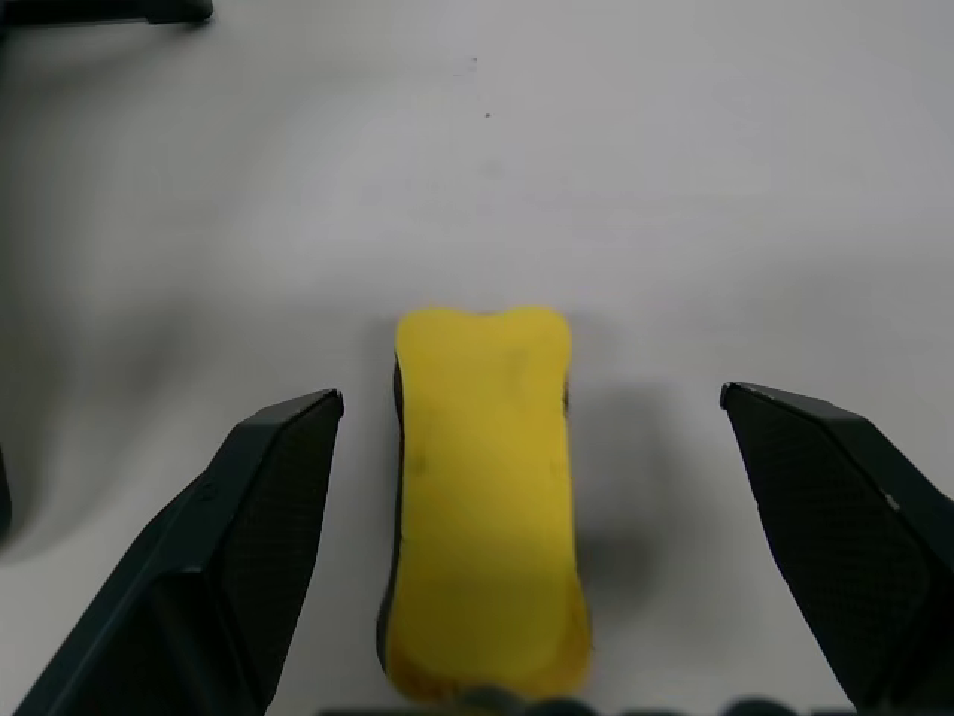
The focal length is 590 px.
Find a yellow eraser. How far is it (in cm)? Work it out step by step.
Position in the image: (485, 604)
Opposite edges: (396, 506), (570, 503)
Apparent size = √((570 - 396)² + (506 - 503)²) = 174 px
Real size ≈ 2.9 cm
Depth = focal length × real size / apparent size = 590 × 2.9 / 174 = 9.8 cm
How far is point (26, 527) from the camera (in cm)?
11.2
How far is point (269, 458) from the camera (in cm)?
7.2
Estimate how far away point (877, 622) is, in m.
0.066
